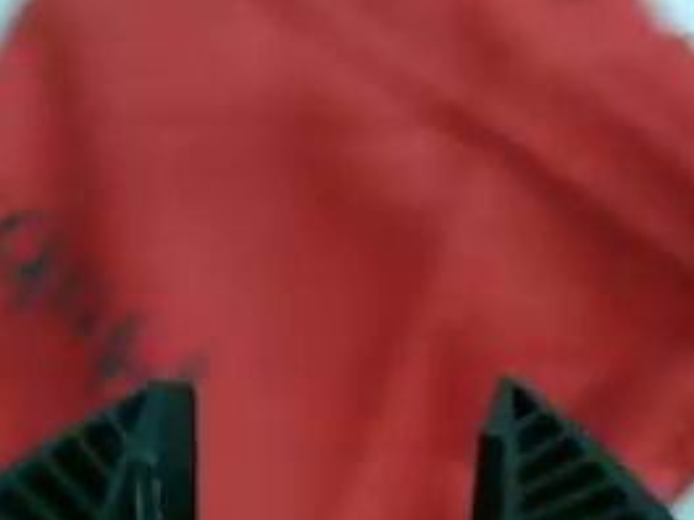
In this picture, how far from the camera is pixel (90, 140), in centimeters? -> Roughly 20.6 cm
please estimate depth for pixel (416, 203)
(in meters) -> Roughly 0.212 m
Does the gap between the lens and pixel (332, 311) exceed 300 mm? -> No
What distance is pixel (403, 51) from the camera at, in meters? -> Roughly 0.205 m
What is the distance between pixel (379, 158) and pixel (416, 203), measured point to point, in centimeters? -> Roughly 1.0 cm
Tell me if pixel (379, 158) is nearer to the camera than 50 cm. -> Yes
